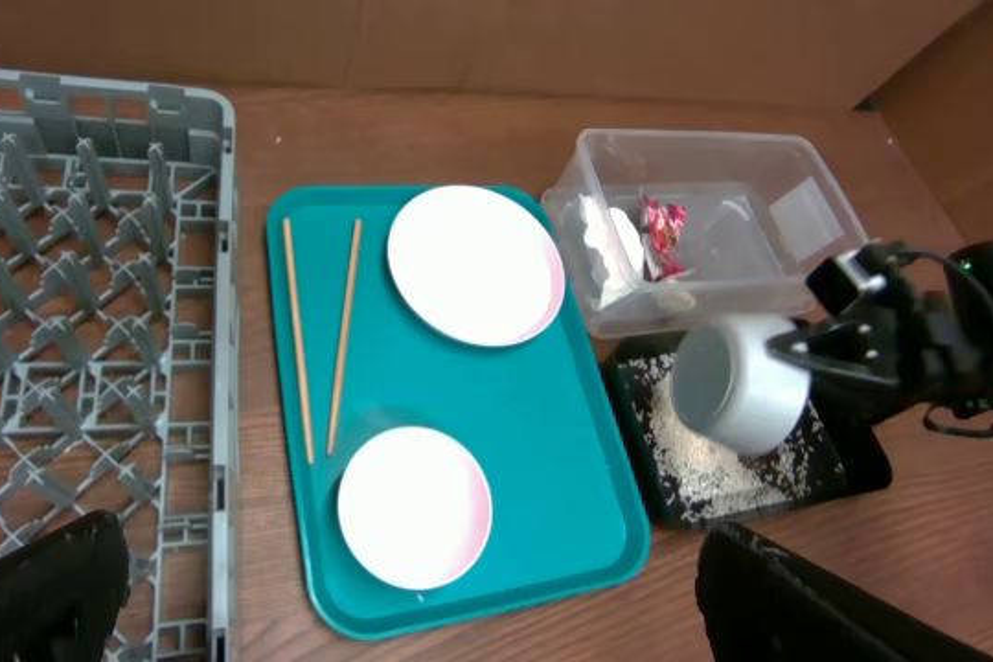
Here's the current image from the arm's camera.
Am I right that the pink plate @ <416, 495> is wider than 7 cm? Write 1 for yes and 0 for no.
1
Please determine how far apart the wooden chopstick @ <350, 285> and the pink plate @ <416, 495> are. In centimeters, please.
20.8 cm
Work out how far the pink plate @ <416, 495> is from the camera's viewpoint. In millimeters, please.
477 mm
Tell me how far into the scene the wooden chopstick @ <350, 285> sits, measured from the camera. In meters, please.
0.571 m
